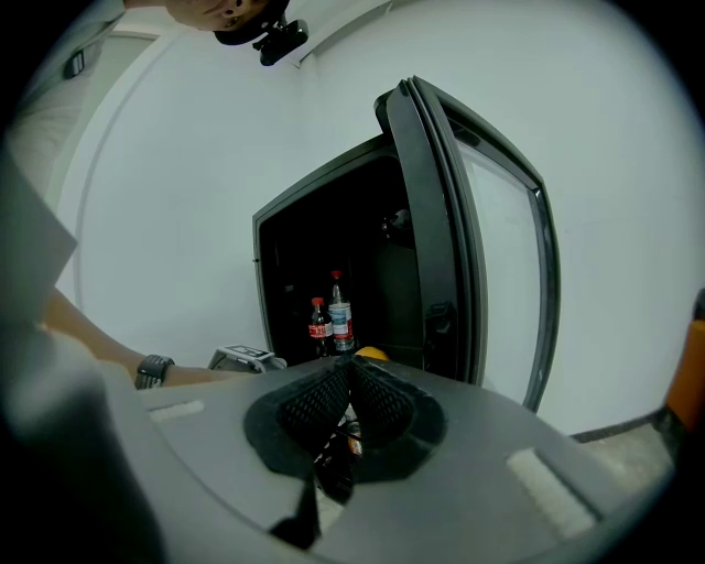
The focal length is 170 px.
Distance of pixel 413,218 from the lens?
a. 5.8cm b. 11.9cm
b
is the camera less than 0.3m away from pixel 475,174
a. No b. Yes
b
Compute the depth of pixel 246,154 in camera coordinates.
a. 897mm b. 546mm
b
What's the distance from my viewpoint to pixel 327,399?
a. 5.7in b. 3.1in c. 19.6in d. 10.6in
b
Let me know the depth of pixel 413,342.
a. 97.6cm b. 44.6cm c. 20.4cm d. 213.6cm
b
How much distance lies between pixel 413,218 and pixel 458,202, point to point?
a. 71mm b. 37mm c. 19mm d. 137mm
b
